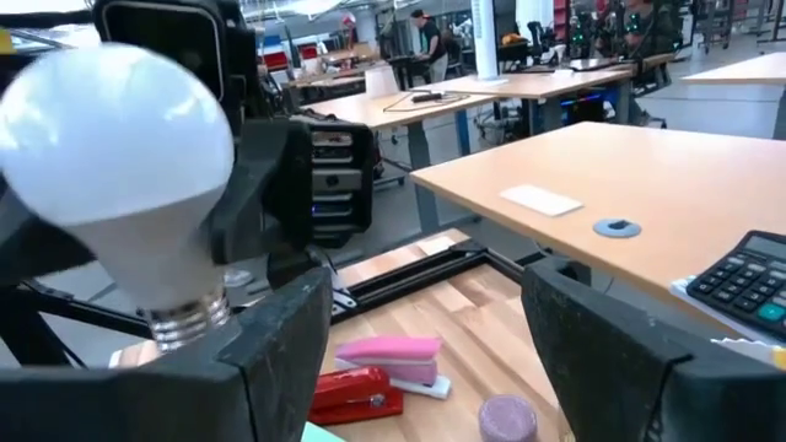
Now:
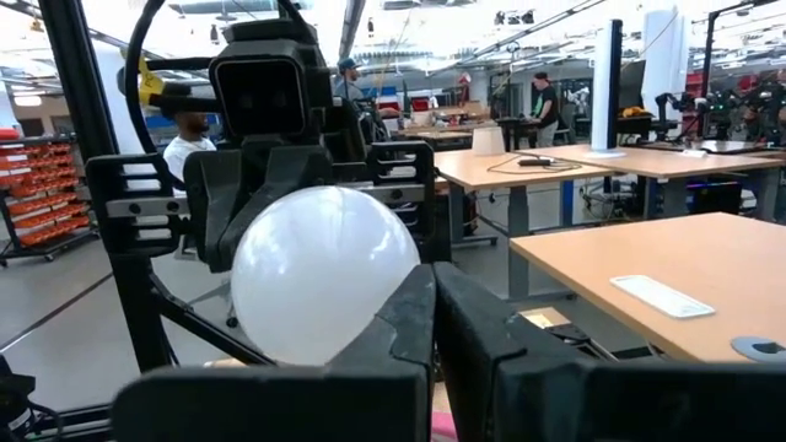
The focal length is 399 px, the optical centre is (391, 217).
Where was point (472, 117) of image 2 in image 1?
[362, 59]
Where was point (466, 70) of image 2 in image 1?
[349, 10]
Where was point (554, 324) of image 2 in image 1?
[456, 242]
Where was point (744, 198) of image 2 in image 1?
[606, 109]
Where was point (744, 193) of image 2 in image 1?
[605, 105]
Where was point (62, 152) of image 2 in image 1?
out of view
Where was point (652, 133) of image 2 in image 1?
[529, 58]
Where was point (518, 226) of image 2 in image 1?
[420, 162]
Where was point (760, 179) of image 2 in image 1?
[616, 91]
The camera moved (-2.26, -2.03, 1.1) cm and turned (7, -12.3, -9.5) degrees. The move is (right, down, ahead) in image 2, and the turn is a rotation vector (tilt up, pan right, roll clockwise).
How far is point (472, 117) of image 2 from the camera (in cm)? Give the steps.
Match in image 1: (362, 59)
Lens distortion: small
Without the rotation = (362, 59) rotated by (-7, 12.3, 9.5) degrees = (469, 116)
Shift in x = 469 − 472 = -3 px, too small to triangulate
Estimated depth ≈ 437.5 cm
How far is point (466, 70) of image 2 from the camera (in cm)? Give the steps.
Match in image 1: (349, 10)
Lens distortion: small
Without the rotation = (349, 10) rotated by (-7, 12.3, 9.5) degrees = (464, 70)
Shift in x = 464 − 466 = -2 px, too small to triangulate
Estimated depth ≈ 483.1 cm
